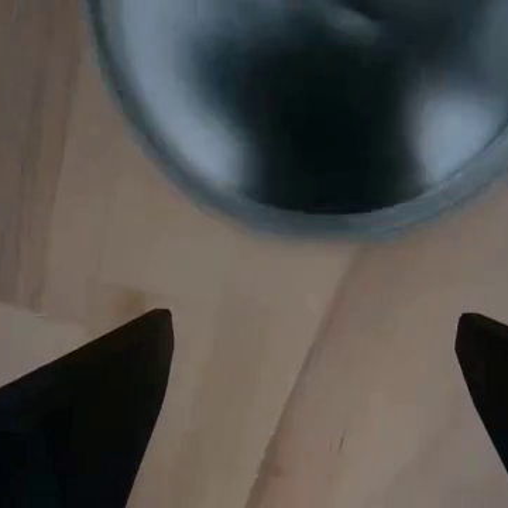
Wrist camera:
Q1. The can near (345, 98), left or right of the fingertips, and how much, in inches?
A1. Right: 0.4 in.

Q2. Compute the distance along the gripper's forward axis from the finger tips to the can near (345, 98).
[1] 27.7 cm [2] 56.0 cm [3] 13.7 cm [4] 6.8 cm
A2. 4

